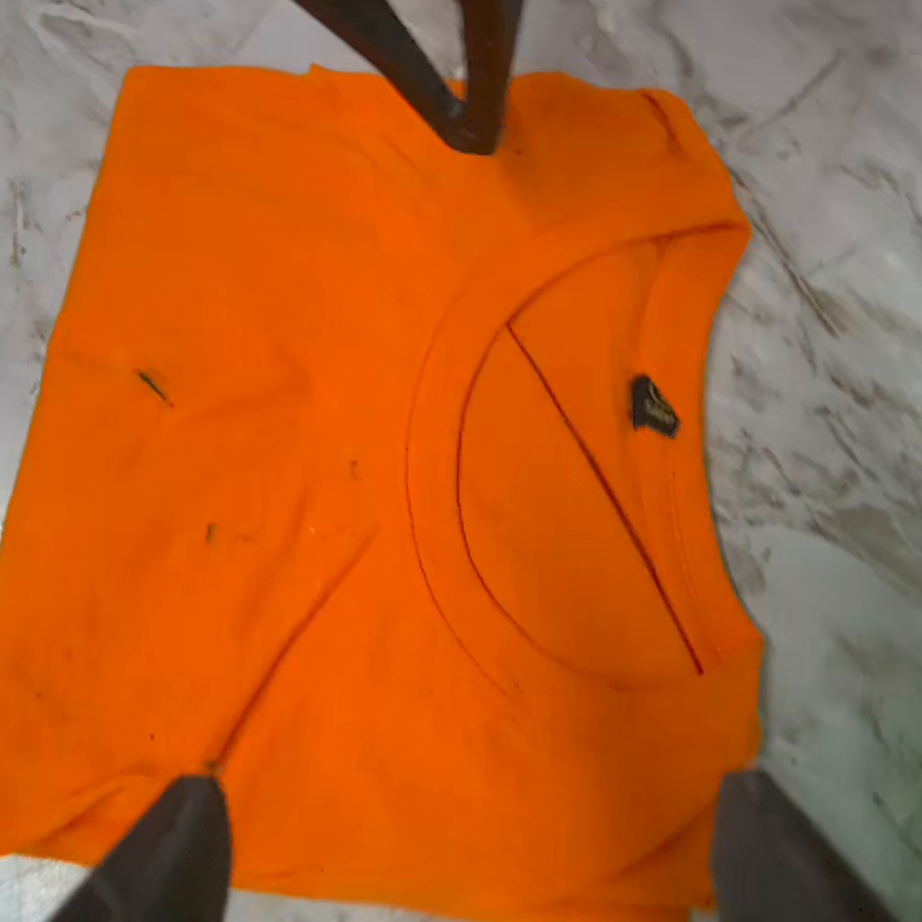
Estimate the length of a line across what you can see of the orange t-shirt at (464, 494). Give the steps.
Physical span ≈ 22.2 cm
Edge pixels: (28, 443), (712, 523)
Span in the image = √((712 - 28)² + (523 - 443)²) = 689 px
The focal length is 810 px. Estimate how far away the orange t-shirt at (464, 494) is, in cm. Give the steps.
Distance from the camera = focal length · physical span / span in the image = 810 · 22.2 / 689 = 26.1 cm
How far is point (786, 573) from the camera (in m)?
0.271
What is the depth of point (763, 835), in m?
0.085
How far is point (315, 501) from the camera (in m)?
0.261
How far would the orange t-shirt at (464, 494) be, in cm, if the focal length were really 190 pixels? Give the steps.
Distance from the camera = focal length · physical span / span in the image = 190 · 22.2 / 689 = 6.1 cm
